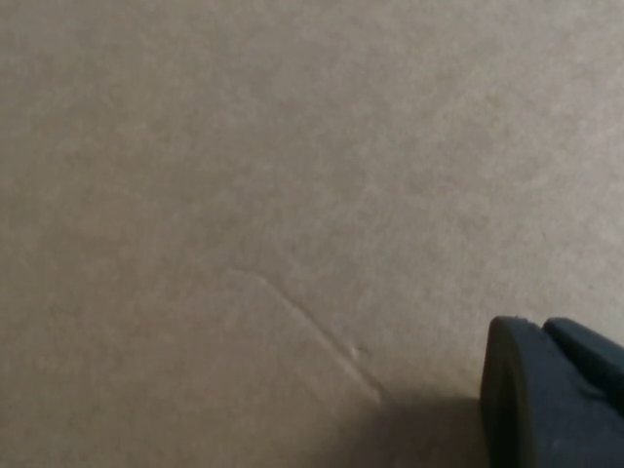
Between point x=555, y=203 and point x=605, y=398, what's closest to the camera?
Point x=605, y=398, by the look of it.

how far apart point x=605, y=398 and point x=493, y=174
~7.5 centimeters

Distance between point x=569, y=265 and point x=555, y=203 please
roughly 1.7 centimeters

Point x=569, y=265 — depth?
13.9 centimeters.

